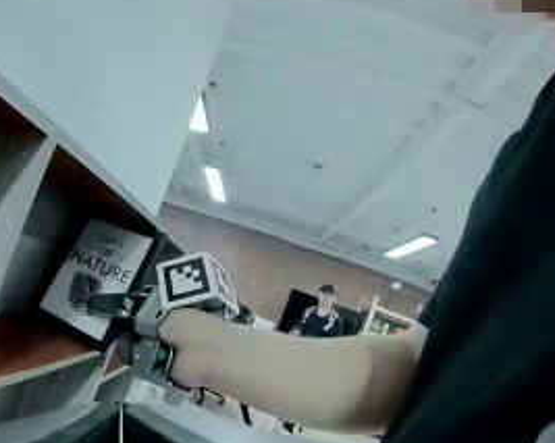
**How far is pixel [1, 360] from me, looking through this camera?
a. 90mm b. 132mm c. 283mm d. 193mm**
d

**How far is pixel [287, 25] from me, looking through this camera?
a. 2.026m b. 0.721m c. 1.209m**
a

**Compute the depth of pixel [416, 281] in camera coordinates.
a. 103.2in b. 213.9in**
b

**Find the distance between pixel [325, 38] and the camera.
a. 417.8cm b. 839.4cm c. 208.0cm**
c

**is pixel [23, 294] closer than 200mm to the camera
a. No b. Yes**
a

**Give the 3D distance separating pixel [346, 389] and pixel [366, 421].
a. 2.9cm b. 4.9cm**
b

